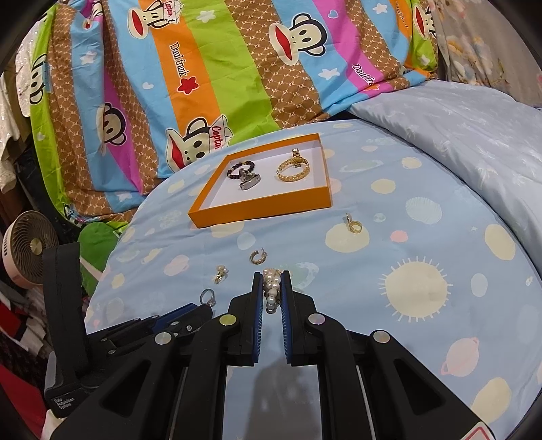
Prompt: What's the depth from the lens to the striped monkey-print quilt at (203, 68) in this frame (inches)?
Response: 19.5 in

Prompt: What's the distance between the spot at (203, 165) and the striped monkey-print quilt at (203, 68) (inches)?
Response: 13.6 in

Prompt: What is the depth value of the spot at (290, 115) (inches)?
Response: 21.1 in

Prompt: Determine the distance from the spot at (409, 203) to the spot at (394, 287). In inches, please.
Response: 4.7 in

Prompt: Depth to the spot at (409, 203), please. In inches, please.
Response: 8.7 in

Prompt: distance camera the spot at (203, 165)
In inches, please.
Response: 20.4 in

